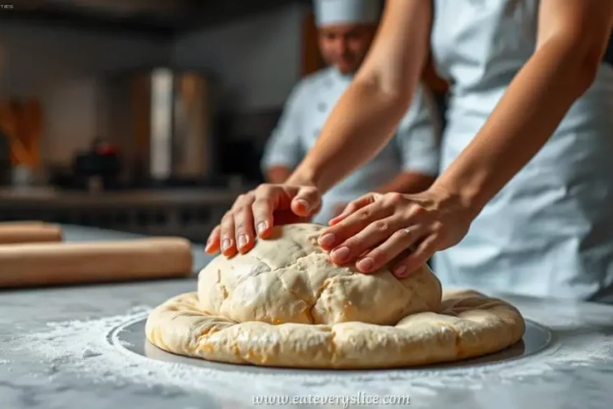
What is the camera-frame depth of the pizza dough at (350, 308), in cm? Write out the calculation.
Edge pixels: (147, 320), (524, 320)
Physical size across the view ≈ 36.5 cm
Size in pixels = 524 − 147 = 377 px
Focal length ≈ 800 px
Depth = focal length × physical size ÷ size in pixels = 800 × 36.5 ÷ 377 = 77.5 cm
